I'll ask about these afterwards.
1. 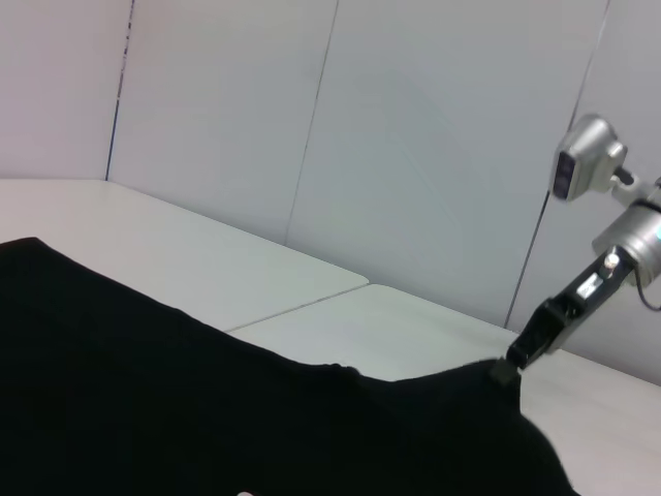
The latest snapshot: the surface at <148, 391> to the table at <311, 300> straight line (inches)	12.9
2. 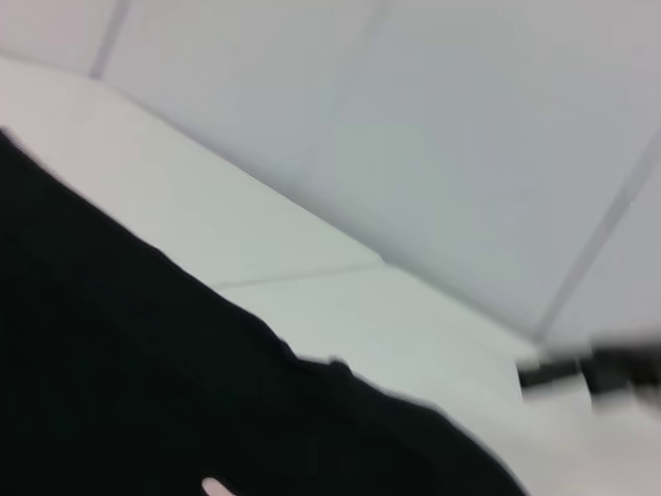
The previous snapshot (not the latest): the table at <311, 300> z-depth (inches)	30.0
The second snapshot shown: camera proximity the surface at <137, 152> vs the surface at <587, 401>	surface at <587, 401>
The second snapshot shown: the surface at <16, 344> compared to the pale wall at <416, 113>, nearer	surface at <16, 344>
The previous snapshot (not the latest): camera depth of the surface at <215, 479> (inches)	14.7
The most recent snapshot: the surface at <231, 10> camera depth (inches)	38.3
